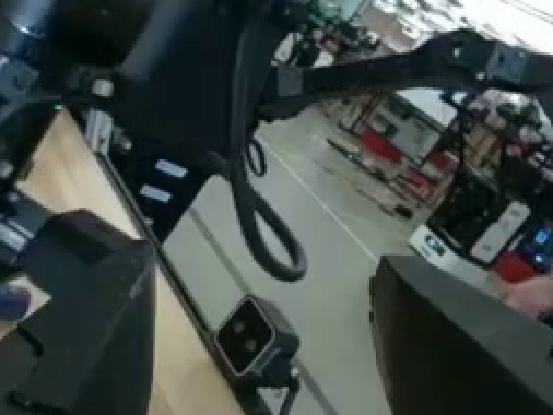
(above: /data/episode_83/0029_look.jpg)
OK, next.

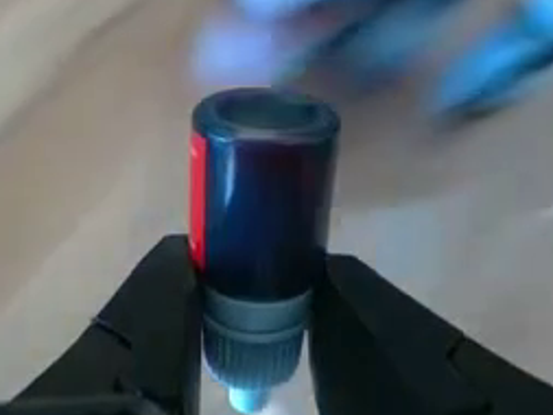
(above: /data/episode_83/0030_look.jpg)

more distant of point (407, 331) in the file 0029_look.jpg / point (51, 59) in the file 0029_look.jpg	point (51, 59) in the file 0029_look.jpg
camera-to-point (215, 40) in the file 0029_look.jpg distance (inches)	10
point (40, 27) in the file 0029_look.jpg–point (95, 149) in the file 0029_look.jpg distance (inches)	20
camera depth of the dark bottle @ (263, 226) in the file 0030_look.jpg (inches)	3
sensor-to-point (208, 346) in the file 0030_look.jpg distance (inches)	3
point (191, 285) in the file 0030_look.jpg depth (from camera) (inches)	3
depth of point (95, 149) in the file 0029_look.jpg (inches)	30
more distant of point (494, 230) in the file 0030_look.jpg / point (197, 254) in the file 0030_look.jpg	point (494, 230) in the file 0030_look.jpg
